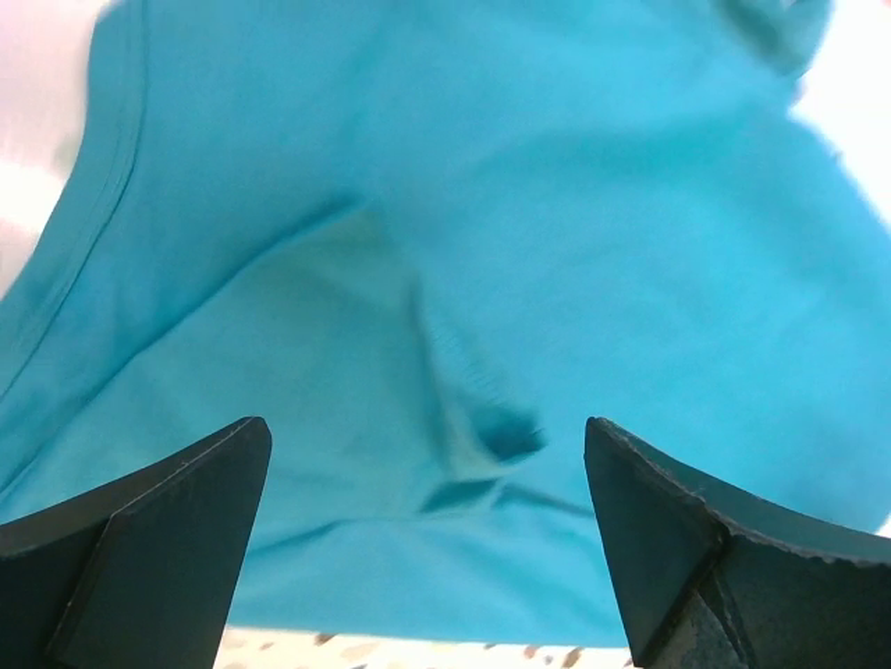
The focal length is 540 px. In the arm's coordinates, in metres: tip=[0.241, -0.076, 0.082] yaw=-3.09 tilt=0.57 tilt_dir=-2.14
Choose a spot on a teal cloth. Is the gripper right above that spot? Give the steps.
Teal cloth: at (422, 233)
Where the gripper would land: (366, 335)
Offset right in the picture ≈ 0.024 m
Offset up in the picture ≈ 0.038 m
Picture right, in the arm's axes = (cos(yaw), sin(yaw)) = (cos(-3.09), sin(-3.09)) = (-0.999, -0.052)
Picture up, in the arm's axes = (-sin(yaw), cos(yaw)) = (0.052, -0.999)
Move = offset right × picture right + offset up × picture up = 0.024 × (-0.999, -0.052) + 0.038 × (0.052, -0.999) = (-0.022, -0.039) m
Goal = tip + move = (0.241, -0.076) + (-0.022, -0.039) = (0.219, -0.115) m
Distance to move = √((-0.022)² + (-0.039)²) = 0.045 m
Lined up (within 0.02 m)? 0.045 ≥ 0.02, so no
